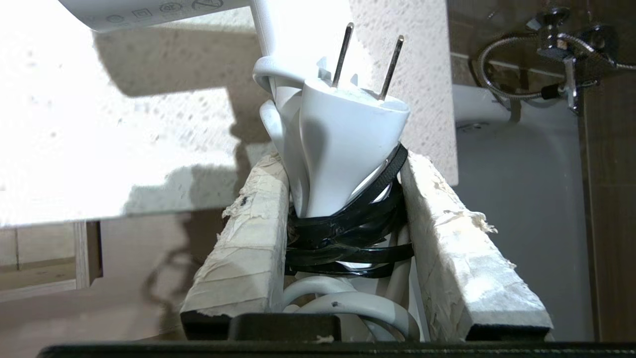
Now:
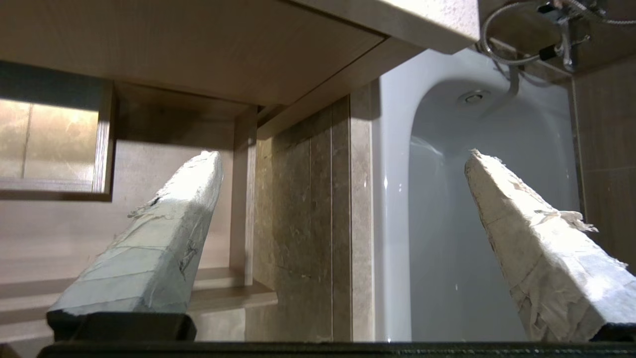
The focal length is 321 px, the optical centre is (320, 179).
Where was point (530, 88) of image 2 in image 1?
[534, 111]
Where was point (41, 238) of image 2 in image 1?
[39, 329]
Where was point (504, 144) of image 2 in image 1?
[506, 164]
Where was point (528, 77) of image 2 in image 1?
[532, 100]
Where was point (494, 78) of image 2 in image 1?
[493, 111]
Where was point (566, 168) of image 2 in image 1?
[573, 187]
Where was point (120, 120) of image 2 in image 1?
hidden
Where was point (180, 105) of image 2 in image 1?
hidden
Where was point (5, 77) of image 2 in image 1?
out of view
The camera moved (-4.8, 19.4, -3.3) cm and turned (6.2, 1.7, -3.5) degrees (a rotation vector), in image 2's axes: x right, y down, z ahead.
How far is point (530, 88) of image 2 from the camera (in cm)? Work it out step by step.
Same point in image 1: (534, 111)
Lens distortion: small
With the camera's turn undone = (534, 111) rotated by (-6.2, -1.7, 3.5) degrees = (520, 160)
Shift in y = 160 - 88 = 72 px
Pixels from centre = 160 - 179 = -19 px
Depth = (focal length × move down - pixels from centre × move ahead) / shift = (321 × 19.4 - (-19) × (-3.3)) / 72 = (6227.4 - 62.7) / 72 = 6164.7 / 72 = 85.6 cm
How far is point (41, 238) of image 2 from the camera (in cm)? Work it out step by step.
Same point in image 1: (39, 329)
Lens distortion: small
With the camera's turn undone = (39, 329) rotated by (-6.2, -1.7, 3.5) degrees = (-6, 359)
Shift in y = 359 - 238 = 121 px
Pixels from centre = 359 - 179 = 180 px
Depth = (focal length × move down - pixels from centre × move ahead) / shift = (321 × 19.4 - 180 × (-3.3)) / 121 = (6227.4 - (-594)) / 121 = 6821.4 / 121 = 56.4 cm
